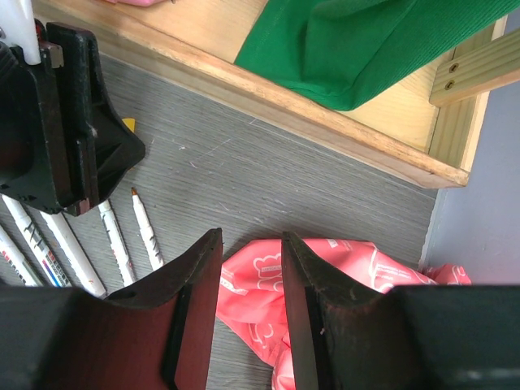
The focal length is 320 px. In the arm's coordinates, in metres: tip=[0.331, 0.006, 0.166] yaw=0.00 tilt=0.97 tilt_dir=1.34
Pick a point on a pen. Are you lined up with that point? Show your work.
Pen: pixel (145, 227)
Spot straight below the gripper: (200, 227)
Offset right in the image ~ -0.049 m
Offset up in the image ~ 0.000 m
Image right, in the arm's axes = (cos(yaw), sin(yaw)) = (cos(0.00), sin(0.00)) = (1.000, 0.000)
Image up, in the arm's axes = (-sin(yaw), cos(yaw)) = (0.000, 1.000)
Move = offset right * image right + offset up * image up = -0.049 * (1.000, 0.000) + 0.000 * (0.000, 1.000) = (-0.049, 0.000) m
New position = tip + move = (0.331, 0.006) + (-0.049, 0.000) = (0.282, 0.006) m
Distance to move = sqrt((-0.049)**2 + 0.000**2) = 0.049 m
Lined up (within 0.02 m)? 0.049 >= 0.02, so no
